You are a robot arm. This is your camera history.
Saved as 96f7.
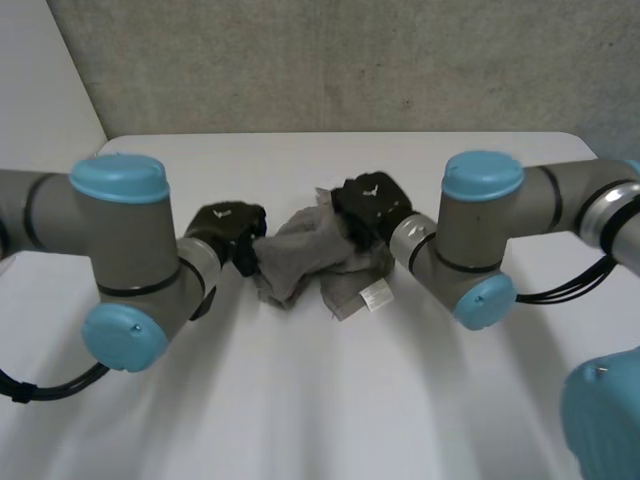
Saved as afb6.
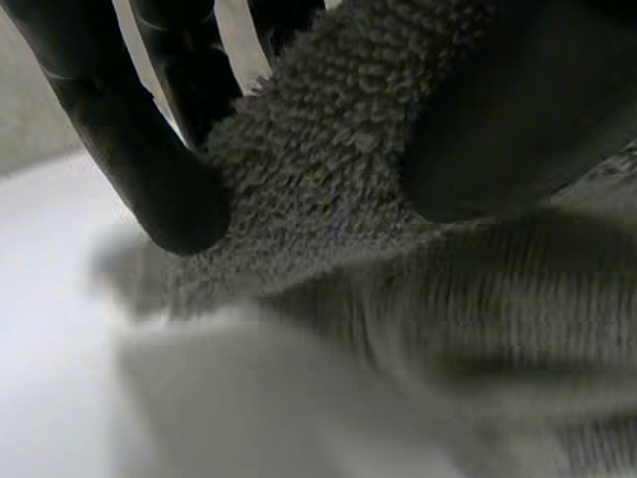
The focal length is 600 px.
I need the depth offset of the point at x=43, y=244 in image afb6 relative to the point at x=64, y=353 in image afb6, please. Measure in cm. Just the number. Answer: 9.9
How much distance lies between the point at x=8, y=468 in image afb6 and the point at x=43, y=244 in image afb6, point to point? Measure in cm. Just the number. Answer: 20.2
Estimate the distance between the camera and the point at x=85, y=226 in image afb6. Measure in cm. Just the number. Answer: 48.0
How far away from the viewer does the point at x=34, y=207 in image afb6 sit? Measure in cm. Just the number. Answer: 51.6
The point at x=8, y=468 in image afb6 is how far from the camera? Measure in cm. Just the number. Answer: 31.0
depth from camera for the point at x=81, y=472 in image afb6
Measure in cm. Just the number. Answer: 30.1
